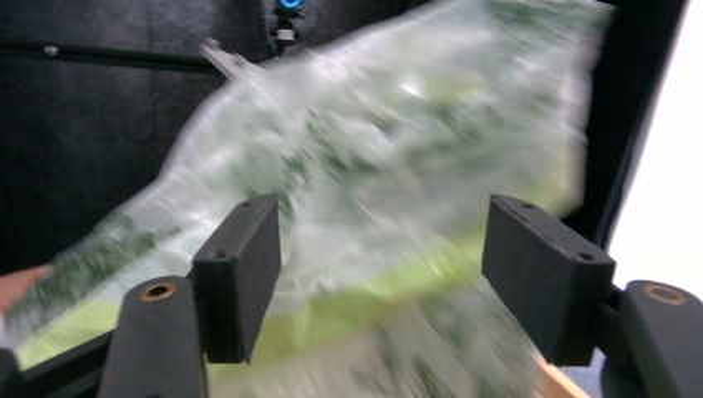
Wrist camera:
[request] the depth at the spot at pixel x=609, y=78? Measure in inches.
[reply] 47.4in
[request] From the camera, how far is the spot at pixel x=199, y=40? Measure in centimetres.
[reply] 95.6cm
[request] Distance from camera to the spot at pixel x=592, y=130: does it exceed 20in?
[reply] yes
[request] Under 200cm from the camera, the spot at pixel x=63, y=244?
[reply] yes
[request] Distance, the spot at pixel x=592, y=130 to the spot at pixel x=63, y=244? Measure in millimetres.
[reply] 1691mm
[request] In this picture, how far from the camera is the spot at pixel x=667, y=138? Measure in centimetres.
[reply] 131.9cm
